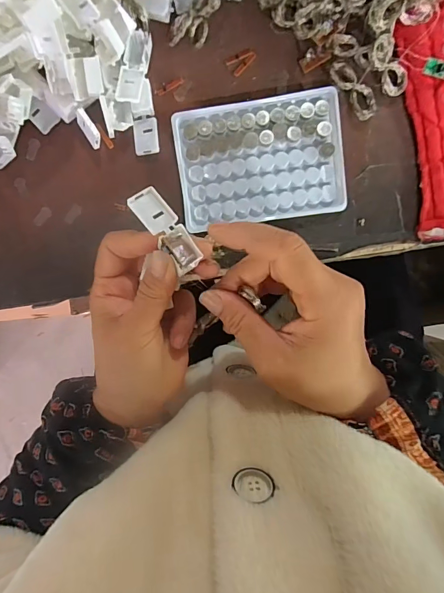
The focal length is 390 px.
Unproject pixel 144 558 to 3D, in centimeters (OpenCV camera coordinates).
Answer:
(-4.2, 14.2, 19.6)

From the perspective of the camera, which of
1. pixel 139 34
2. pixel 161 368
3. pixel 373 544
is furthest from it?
pixel 139 34

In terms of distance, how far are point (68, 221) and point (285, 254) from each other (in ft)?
0.679

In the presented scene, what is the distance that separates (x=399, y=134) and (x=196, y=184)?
16.7 centimetres

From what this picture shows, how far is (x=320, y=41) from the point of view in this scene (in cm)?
31.3

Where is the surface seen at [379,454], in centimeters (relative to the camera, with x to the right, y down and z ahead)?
(9.0, 9.2, 22.7)

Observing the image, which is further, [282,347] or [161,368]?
[161,368]

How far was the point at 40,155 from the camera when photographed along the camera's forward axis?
0.320 m

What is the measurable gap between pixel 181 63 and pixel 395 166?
0.191 m

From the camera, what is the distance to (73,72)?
0.965 ft

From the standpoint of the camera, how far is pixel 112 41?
0.960 ft

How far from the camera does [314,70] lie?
32.8cm

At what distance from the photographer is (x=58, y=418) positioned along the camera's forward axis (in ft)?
0.859

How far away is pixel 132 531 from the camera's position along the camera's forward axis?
0.205 meters

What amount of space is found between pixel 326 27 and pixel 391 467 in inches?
12.13

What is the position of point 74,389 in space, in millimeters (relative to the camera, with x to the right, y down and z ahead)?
(-115, 73, 285)

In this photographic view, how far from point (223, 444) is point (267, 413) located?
0.036 meters

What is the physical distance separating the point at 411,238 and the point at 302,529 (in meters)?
0.246

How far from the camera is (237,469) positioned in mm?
237

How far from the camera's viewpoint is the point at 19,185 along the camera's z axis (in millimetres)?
319

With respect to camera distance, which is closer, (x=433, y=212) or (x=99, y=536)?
(x=99, y=536)

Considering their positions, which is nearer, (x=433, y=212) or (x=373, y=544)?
(x=373, y=544)

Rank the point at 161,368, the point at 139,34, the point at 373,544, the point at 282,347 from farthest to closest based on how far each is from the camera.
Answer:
the point at 139,34
the point at 161,368
the point at 282,347
the point at 373,544
